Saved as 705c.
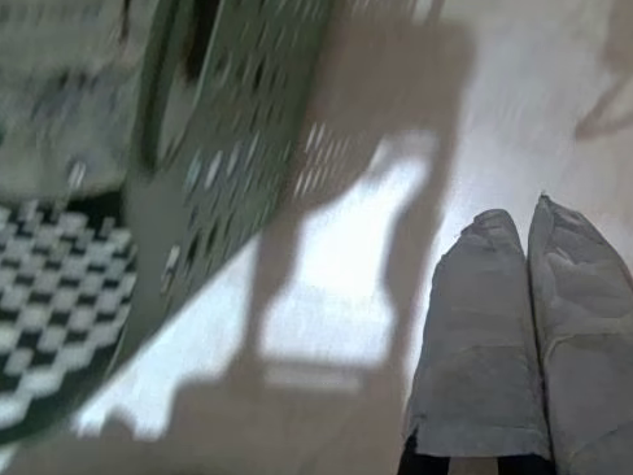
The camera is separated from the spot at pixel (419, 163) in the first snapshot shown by 60.1 centimeters.
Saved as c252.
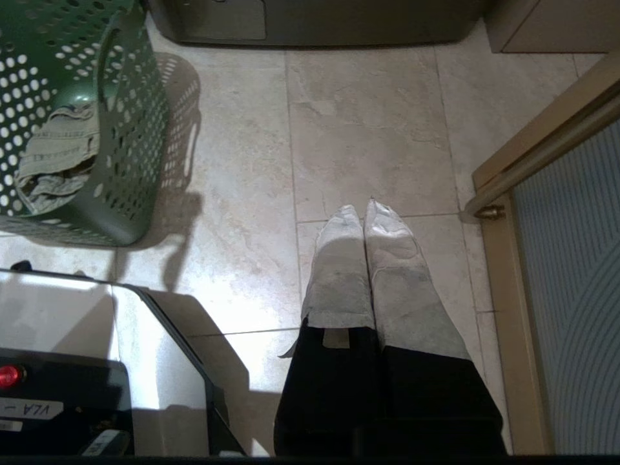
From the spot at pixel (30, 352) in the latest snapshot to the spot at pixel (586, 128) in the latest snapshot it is 69.2 centimeters.
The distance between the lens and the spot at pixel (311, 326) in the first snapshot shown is 64.0 centimeters.
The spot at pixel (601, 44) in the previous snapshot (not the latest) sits 55.5 centimeters from the camera.
